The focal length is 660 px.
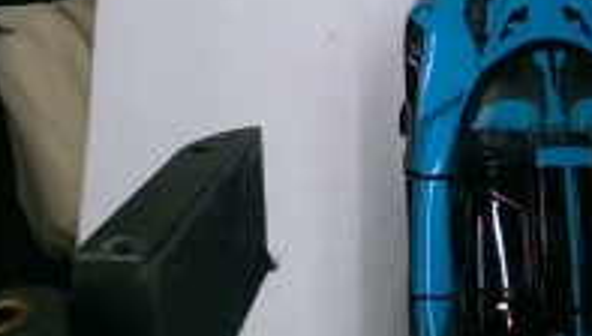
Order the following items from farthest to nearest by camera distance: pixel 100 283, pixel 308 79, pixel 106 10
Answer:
pixel 106 10, pixel 308 79, pixel 100 283

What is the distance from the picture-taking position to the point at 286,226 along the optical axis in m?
0.164

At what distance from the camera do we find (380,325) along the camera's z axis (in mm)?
152

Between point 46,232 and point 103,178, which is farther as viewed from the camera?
point 46,232

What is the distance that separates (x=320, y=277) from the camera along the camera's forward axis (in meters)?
0.159

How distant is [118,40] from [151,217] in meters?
0.130

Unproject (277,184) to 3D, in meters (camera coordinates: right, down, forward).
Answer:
(-0.004, 0.004, 0.168)

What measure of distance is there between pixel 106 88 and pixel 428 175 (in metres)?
0.096

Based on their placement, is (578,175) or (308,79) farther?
(308,79)

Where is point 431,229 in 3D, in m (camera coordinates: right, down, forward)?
(0.028, 0.013, 0.132)

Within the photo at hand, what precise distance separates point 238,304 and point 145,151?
0.333 ft

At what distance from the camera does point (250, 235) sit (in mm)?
87

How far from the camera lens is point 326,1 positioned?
18.0 cm

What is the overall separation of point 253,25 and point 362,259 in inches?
2.81

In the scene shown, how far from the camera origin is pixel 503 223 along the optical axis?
125 mm

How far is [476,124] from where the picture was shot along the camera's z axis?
13.6cm

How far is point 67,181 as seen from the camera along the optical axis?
0.294 meters

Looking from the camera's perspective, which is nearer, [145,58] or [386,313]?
[386,313]

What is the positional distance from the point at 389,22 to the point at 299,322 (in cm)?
8.0

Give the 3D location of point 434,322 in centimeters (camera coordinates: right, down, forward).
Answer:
(2.7, 3.0, 12.6)

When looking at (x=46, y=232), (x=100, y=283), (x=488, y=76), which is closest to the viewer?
(x=100, y=283)

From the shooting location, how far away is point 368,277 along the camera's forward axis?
0.512ft

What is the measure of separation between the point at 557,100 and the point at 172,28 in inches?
4.24
